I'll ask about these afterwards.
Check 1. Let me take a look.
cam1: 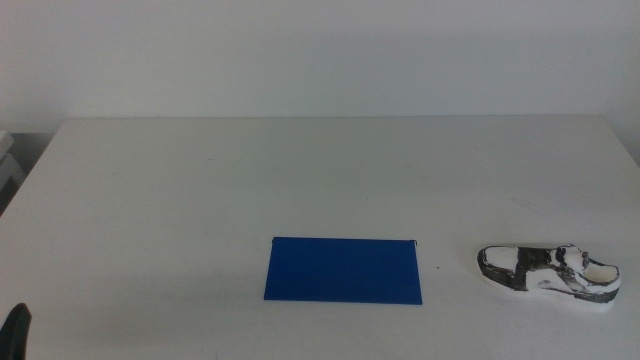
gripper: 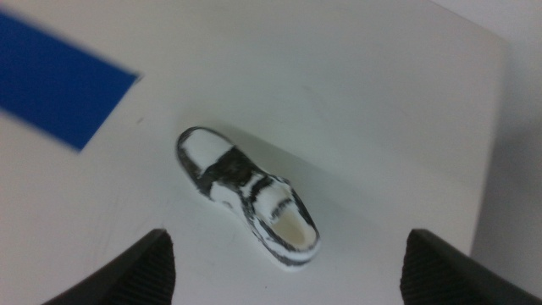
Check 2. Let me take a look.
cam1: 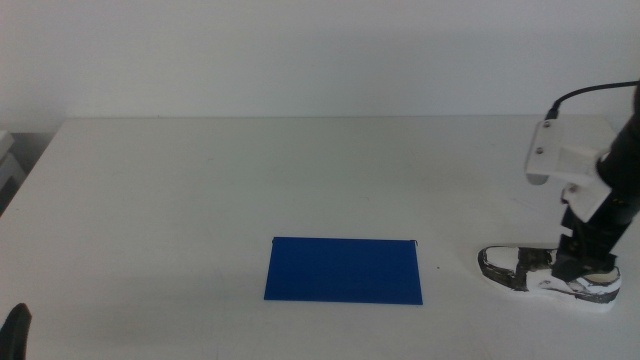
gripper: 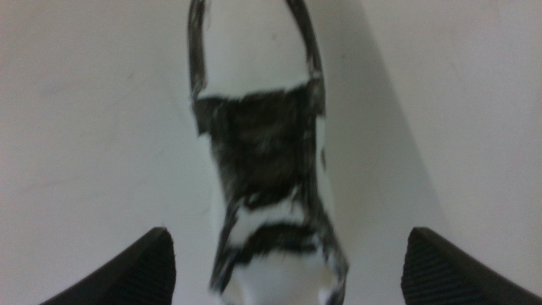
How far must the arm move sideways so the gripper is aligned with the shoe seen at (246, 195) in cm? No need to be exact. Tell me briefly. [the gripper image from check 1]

3 centimetres to the left or so.

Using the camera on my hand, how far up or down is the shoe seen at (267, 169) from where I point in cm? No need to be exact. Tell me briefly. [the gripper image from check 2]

2 centimetres up.

